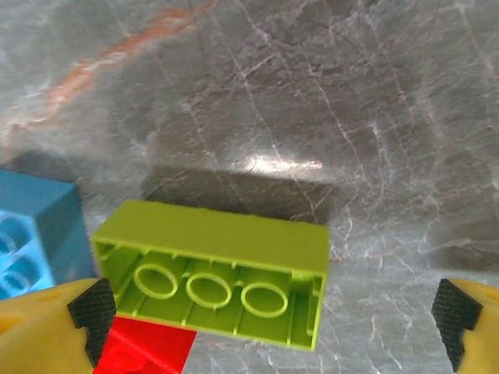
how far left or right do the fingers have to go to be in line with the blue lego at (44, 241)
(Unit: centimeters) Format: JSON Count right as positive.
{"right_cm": -7.1}

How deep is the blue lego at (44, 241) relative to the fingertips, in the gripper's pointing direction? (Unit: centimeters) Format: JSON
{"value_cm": 1.2}

